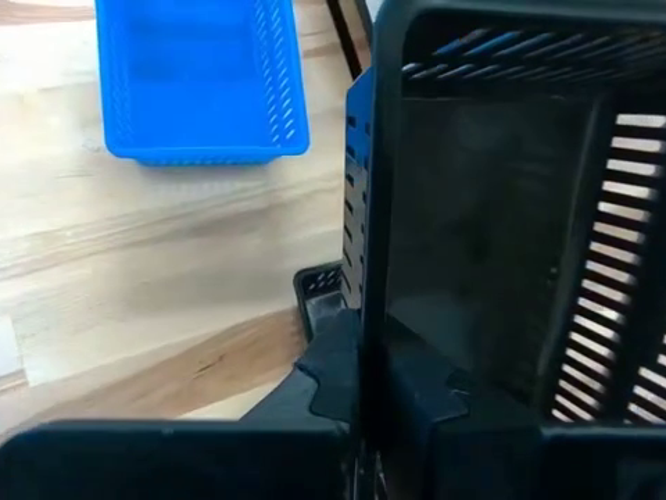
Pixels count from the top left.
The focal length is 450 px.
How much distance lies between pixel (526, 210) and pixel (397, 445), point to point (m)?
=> The distance of pixel (526, 210) from pixel (397, 445) is about 0.136 m.
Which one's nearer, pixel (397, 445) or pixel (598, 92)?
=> In the comparison between pixel (397, 445) and pixel (598, 92), the closer to the camera is pixel (397, 445).
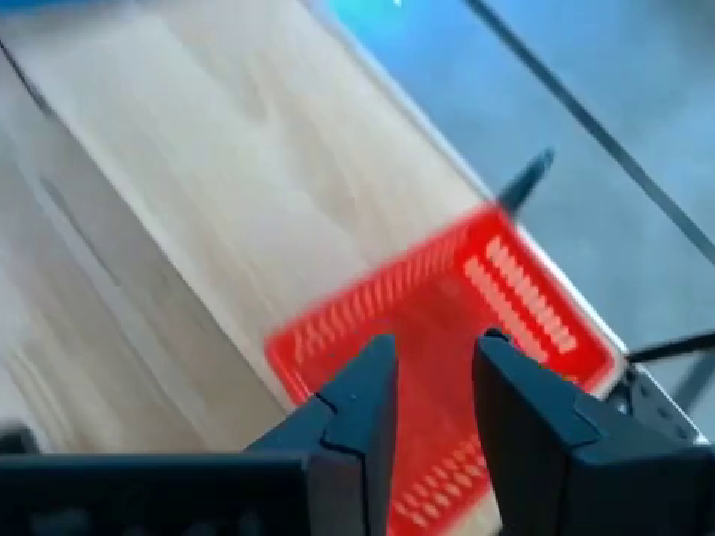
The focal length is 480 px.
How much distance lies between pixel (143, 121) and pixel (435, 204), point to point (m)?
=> The distance of pixel (143, 121) from pixel (435, 204) is about 0.198 m.
